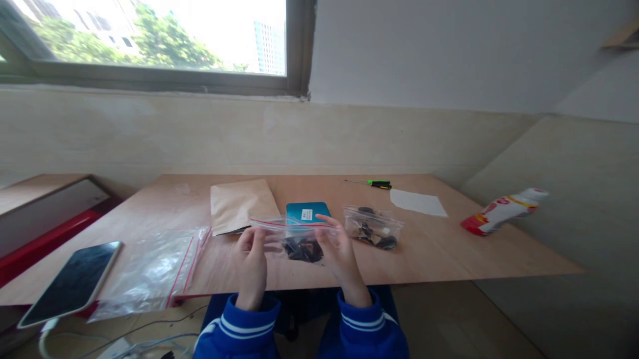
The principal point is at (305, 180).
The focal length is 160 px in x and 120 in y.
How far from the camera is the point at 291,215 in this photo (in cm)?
46.1

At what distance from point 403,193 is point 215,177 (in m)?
0.76

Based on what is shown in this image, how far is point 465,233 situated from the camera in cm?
46.3

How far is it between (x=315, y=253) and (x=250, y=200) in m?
0.29

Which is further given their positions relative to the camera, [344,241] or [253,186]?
[253,186]

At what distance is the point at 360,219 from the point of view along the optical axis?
1.452ft

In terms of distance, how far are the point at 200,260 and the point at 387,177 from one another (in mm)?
755

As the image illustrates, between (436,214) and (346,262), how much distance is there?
48.0cm

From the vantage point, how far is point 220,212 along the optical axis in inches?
17.41

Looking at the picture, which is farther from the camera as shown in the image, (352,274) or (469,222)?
(469,222)

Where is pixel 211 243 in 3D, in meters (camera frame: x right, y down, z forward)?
(-0.236, 0.210, 0.402)

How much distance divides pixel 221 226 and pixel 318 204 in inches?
11.19

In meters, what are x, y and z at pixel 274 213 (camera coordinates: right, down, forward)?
(-0.089, 0.128, 0.464)

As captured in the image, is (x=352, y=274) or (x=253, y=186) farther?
(x=253, y=186)

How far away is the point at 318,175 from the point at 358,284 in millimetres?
538

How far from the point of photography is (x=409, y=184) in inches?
27.33

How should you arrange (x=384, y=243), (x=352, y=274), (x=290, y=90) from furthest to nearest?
1. (x=290, y=90)
2. (x=384, y=243)
3. (x=352, y=274)

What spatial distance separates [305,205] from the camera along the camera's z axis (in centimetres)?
50.3

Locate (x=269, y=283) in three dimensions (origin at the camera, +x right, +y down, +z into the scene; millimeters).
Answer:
(-73, 280, 326)

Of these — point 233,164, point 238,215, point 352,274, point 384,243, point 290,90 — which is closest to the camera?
point 352,274

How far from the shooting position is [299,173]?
70.3 centimetres

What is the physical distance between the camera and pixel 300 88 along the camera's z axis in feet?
1.60

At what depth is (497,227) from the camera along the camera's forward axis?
0.41 meters
